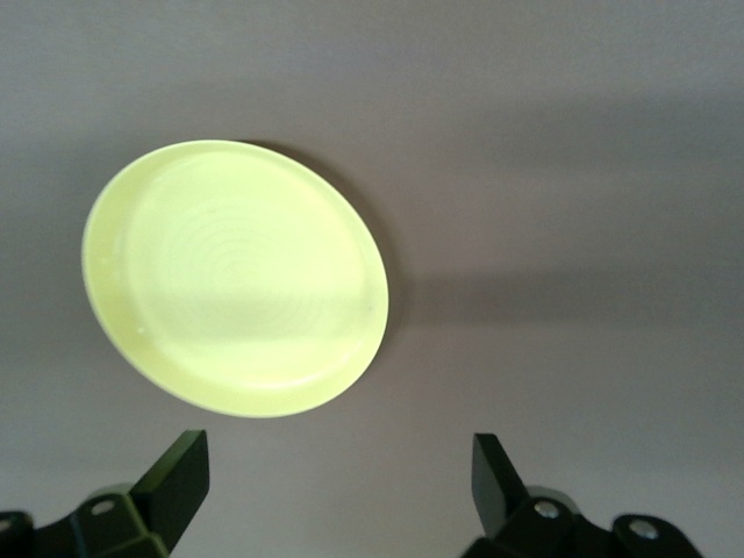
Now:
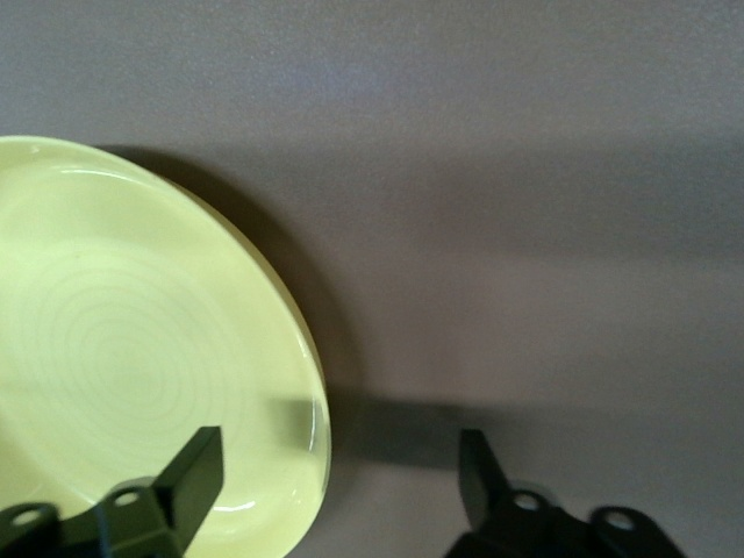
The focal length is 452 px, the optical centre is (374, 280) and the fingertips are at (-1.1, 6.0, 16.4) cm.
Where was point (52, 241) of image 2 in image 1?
[192, 204]
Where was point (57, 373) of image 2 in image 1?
[191, 290]
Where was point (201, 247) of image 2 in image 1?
[300, 195]
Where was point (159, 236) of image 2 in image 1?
[270, 192]
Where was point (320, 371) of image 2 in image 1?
[382, 265]
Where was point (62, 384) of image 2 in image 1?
[194, 297]
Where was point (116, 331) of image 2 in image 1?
[237, 257]
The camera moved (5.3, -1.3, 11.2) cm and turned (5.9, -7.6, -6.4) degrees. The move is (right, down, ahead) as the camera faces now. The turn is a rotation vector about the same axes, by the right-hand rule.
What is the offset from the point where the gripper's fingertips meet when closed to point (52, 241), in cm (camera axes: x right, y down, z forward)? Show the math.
Same point in image 1: (192, 204)
Lens distortion: small
Corrected for the turn = (192, 204) rotated by (-5.9, 7.6, 6.4) degrees = (267, 238)
Parallax in x = 267 - 52 = 215 px
Pixels from centre = 267 - 374 = -107 px
Depth = (focal length * move right - pixels from centre * move ahead) / parallax = (452 * 5.3 - (-107) * 11.2) / 215 = (2395.6 - (-1198.4)) / 215 = 3594 / 215 = 16.7 cm
Right of the camera ≈ -12.1 cm
Down from the camera ≈ -1.5 cm
From the fingertips = (right, down, depth) - fingertips = (-12.1, -1.5, 16.7) - (-1.1, 6.0, 16.4) = (-11.0, -7.5, 0.3) cm
Between the fingers? no
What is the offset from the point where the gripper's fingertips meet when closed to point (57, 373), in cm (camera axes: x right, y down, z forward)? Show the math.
Same point in image 1: (191, 290)
Lens distortion: small
Corrected for the turn = (191, 290) rotated by (-5.9, 7.6, 6.4) degrees = (254, 319)
Parallax in x = 254 - 57 = 197 px
Pixels from centre = 254 - 374 = -120 px
Depth = (focal length * move right - pixels from centre * move ahead) / parallax = (452 * 5.3 - (-120) * 11.2) / 197 = (2395.6 - (-1344)) / 197 = 3739.6 / 197 = 19.0 cm
Right of the camera ≈ -13.5 cm
Down from the camera ≈ 4.0 cm
From the fingertips = (right, down, depth) - fingertips = (-13.5, 4.0, 19.0) - (-1.1, 6.0, 16.4) = (-12.4, -2.0, 2.6) cm
Between the fingers? no
